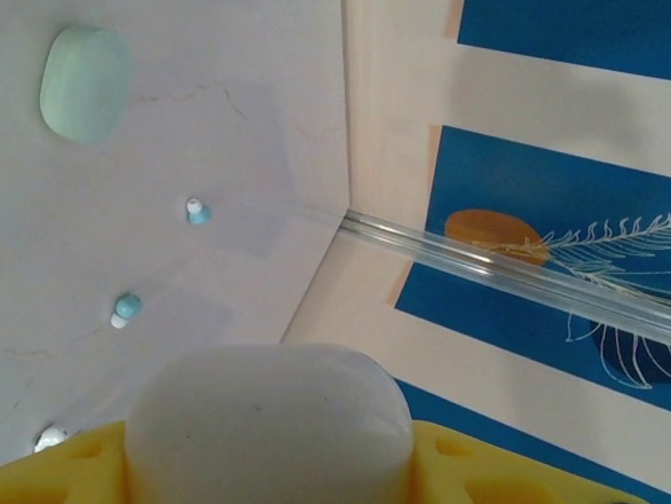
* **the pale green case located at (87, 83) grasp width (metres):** 0.04
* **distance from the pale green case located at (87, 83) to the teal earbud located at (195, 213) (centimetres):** 18
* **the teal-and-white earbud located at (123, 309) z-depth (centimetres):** 38
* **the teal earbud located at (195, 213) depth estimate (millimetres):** 430
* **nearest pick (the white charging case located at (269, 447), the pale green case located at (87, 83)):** white charging case
